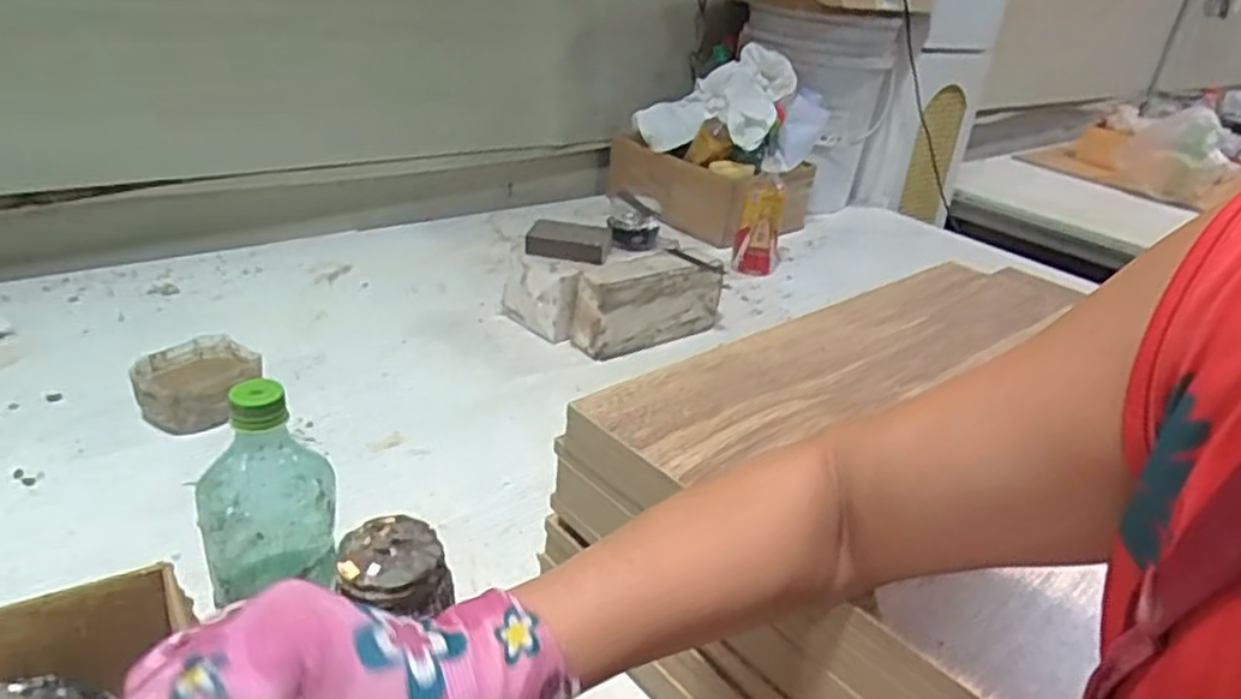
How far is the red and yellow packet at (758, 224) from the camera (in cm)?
127.9
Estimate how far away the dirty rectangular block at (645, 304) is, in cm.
102.9
